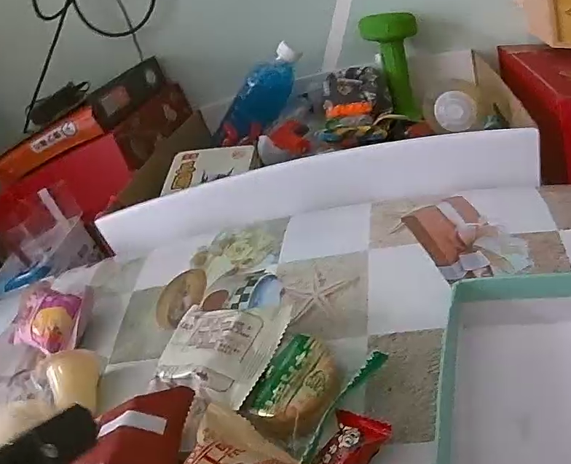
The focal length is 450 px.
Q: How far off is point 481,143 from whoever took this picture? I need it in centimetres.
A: 32 cm
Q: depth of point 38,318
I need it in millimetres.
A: 309 mm
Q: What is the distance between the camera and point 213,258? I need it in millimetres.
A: 336 mm
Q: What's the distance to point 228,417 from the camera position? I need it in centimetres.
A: 19 cm
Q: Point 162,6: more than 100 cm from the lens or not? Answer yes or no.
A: no
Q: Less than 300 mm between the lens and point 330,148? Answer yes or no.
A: no
